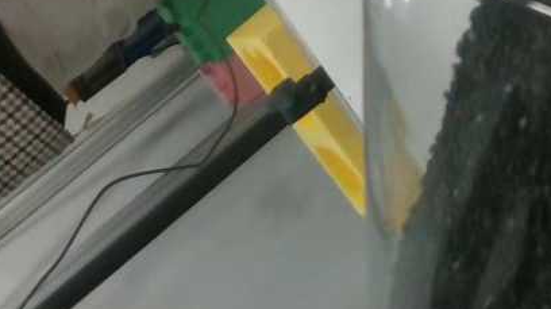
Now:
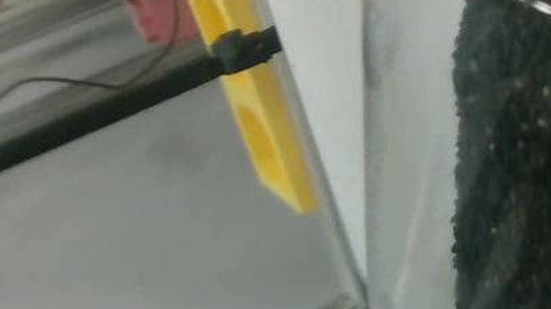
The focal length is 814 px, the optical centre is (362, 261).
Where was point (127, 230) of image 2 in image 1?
[251, 290]
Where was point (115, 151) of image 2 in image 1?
[224, 218]
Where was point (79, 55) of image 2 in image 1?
[173, 136]
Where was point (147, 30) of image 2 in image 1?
[227, 95]
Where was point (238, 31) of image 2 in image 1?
[289, 80]
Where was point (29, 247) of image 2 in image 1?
out of view
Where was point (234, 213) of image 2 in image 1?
[345, 248]
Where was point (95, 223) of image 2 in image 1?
[221, 291]
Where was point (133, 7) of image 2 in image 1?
[209, 77]
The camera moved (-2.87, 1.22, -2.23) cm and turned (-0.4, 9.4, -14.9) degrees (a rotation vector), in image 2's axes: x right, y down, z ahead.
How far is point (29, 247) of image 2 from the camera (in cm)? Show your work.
Same point in image 1: out of view, so can't triangulate
Estimated depth ≈ 146.0 cm
